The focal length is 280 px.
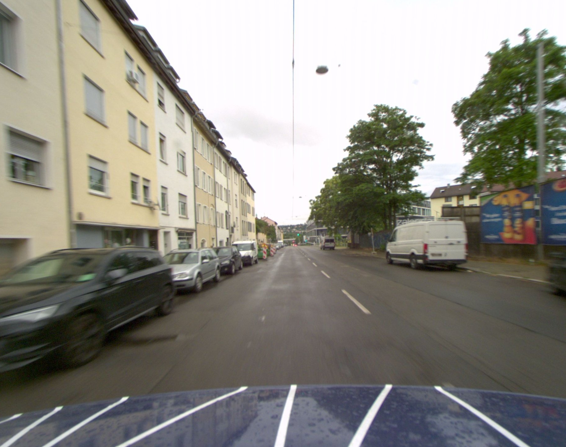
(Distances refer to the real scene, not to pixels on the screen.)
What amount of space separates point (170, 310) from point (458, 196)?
8816cm

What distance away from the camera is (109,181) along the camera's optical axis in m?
12.7

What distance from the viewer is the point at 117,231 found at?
542 inches

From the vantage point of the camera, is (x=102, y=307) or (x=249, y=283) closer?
(x=102, y=307)

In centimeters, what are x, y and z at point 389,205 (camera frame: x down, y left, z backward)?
(-168, -1008, -2625)

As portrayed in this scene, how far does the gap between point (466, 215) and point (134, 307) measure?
2155 cm

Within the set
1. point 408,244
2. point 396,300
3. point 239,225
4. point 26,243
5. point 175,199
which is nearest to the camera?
point 396,300

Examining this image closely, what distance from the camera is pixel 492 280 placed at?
10.6m

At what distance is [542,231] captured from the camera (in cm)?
1125

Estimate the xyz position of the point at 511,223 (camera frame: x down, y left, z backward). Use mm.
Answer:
(-17, -10924, -13003)

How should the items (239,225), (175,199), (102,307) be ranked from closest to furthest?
(102,307) → (175,199) → (239,225)

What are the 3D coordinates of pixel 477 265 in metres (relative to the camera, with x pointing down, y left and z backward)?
(2.32, -10.77, -14.93)

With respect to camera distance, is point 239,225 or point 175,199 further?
point 239,225

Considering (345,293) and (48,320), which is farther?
(345,293)

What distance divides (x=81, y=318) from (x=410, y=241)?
13.5 m

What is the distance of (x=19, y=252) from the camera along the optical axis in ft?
27.6

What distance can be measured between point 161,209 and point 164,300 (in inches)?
488

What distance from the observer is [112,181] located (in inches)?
509

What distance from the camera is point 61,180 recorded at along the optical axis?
988 cm

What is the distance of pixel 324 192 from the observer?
44448 millimetres

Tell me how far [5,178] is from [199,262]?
18.3 ft

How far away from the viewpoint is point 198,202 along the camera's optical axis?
24.7 meters

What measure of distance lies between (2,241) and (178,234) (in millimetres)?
12071
